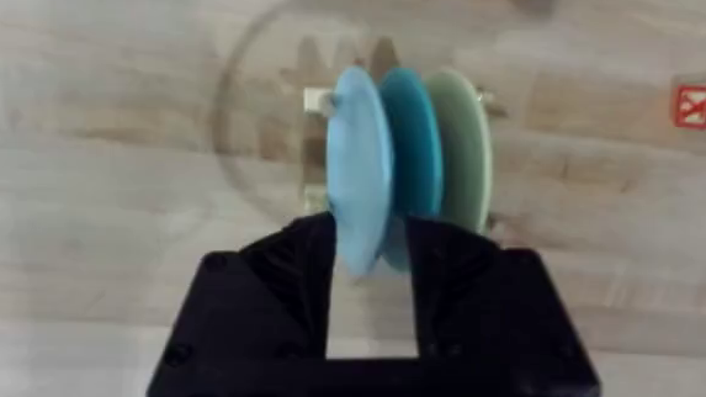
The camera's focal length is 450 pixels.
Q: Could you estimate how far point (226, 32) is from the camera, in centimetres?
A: 28.3 centimetres
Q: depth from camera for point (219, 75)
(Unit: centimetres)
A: 29.0 centimetres
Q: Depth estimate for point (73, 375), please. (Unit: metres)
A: 0.343 metres
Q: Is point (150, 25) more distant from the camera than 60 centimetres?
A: no
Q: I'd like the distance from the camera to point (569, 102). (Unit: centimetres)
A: 31.7 centimetres
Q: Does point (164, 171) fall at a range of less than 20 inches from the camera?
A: yes
